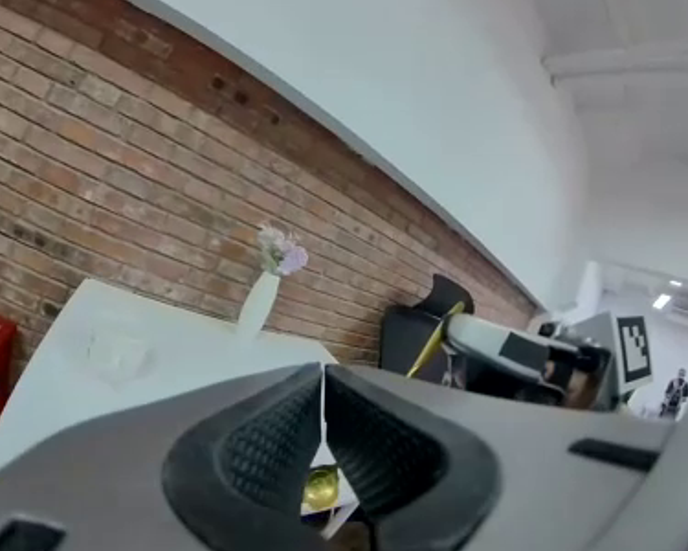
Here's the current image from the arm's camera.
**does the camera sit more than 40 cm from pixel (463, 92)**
yes

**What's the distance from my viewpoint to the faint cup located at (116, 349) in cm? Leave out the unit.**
38.6

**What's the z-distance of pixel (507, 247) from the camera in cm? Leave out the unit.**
152.9

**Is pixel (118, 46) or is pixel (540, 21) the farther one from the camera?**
pixel (540, 21)

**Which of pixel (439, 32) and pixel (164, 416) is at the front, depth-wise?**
pixel (164, 416)

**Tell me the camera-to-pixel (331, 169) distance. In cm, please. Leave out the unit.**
89.4

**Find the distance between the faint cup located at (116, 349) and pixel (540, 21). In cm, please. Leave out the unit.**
273.7

